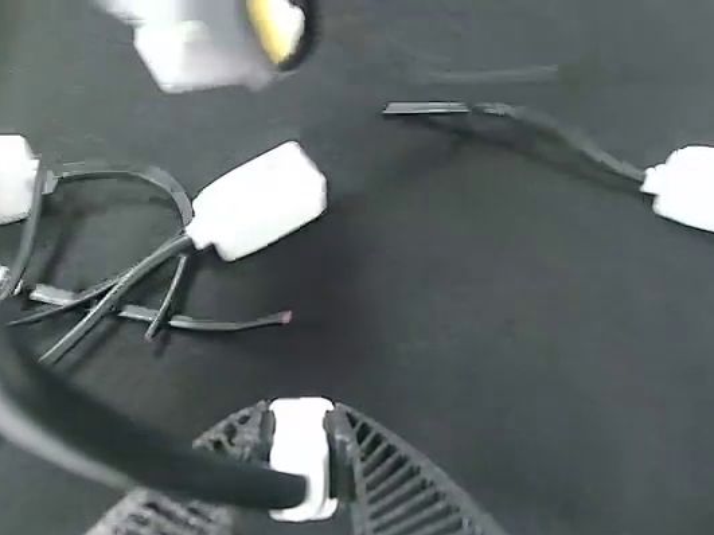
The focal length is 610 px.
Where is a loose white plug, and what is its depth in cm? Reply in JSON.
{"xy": [258, 200], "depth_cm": 24.5}
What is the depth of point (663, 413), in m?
0.22
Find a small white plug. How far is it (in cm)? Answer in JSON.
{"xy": [304, 463], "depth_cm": 11.4}
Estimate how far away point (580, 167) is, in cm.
26.3
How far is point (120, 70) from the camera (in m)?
0.29
